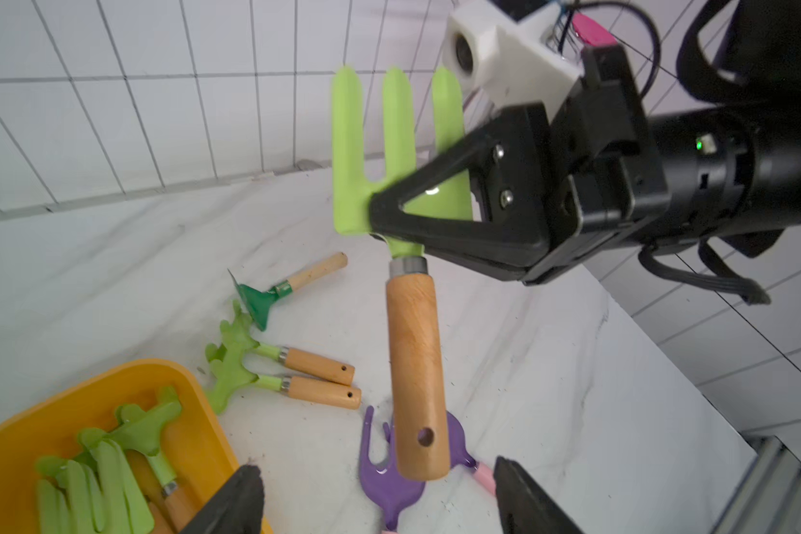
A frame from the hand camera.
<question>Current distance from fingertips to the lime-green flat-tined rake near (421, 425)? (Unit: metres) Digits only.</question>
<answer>0.033</answer>
